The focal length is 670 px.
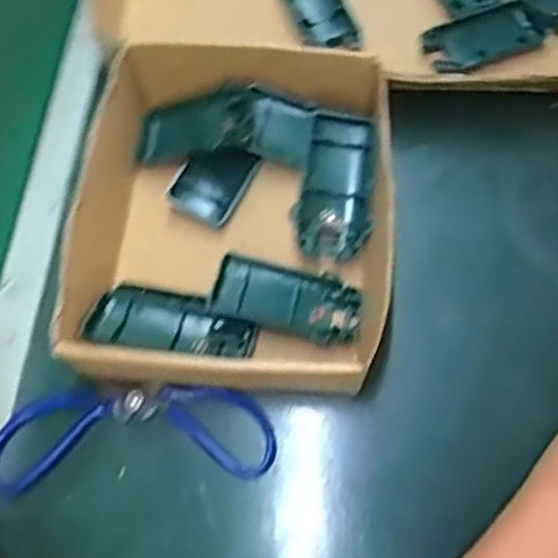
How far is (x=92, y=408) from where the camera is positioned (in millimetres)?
434

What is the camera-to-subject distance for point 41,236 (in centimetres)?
48.2

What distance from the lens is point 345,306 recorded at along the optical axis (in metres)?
0.438

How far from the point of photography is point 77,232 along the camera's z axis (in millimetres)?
413

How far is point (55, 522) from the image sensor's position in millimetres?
425

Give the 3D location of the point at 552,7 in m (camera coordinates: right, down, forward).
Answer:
(0.215, -0.212, 0.496)

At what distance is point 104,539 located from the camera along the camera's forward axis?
1.379 feet

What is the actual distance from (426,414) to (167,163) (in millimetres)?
243

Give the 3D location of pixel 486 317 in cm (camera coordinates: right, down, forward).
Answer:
(13.4, 2.4, 43.2)

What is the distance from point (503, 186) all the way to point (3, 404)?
0.364 meters

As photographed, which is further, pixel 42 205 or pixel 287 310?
pixel 42 205

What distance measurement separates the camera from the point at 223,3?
1.753ft

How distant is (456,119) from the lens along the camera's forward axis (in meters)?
0.488

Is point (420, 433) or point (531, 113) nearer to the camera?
point (420, 433)

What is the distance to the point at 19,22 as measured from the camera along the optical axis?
1.821ft

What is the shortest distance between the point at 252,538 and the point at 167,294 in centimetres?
15.3

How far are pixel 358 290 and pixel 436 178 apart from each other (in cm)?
10.7

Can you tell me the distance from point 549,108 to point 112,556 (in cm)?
42.3

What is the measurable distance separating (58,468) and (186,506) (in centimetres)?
8.1

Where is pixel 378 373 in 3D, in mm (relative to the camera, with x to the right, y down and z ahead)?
(62, 57, 419)

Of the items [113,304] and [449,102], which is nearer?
[113,304]
